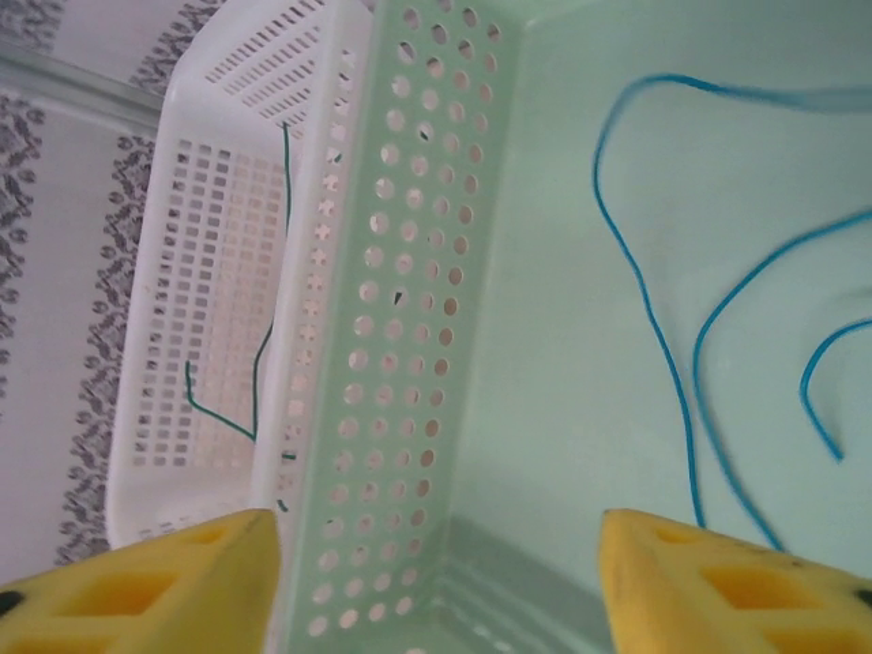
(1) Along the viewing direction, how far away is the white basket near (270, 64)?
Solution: 32.9cm.
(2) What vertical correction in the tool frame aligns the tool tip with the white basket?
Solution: Up: 7.9cm.
